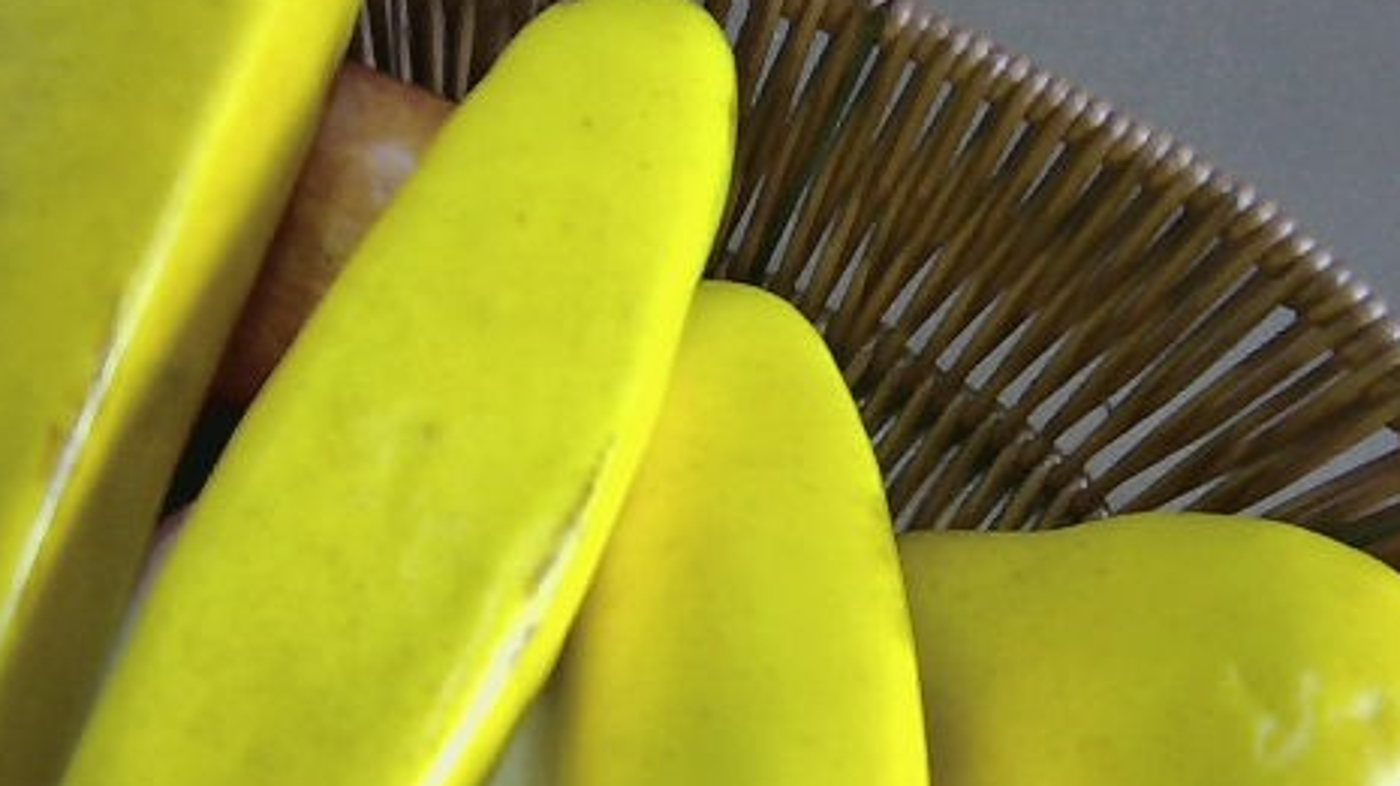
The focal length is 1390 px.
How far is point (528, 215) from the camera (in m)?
0.138
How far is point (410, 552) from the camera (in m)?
0.121
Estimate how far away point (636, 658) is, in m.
0.134
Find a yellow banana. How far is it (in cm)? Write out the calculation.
Position in the image: (359, 606)
Endpoints: (164, 570), (497, 745)
Span in pixels = sqrt((497 - 164)^2 + (745 - 570)^2) = 376 px
True span: about 3.3 cm
Depth = focal length * true span / span in pixels = 1390 * 3.3 / 376 = 12.2 cm
